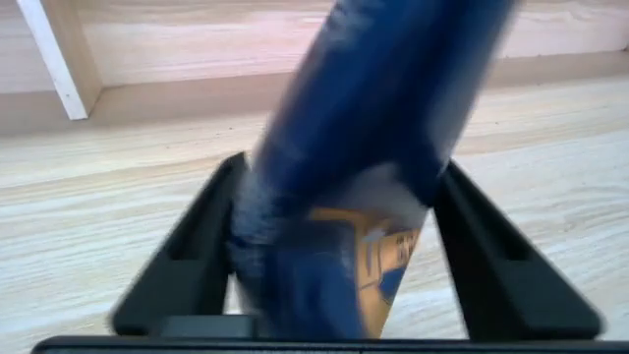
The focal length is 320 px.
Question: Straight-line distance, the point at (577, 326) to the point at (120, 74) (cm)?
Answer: Approximately 48.6 centimeters.

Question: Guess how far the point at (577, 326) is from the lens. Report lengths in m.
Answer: 0.065 meters or so.

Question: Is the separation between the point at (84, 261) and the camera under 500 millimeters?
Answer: yes

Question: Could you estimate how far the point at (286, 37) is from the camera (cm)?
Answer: The depth is 43.8 centimeters.

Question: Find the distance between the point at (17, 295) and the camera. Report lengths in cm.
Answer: Somewhere near 18.5 centimeters.

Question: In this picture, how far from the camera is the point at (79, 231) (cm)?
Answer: Estimated at 22.3 centimeters.

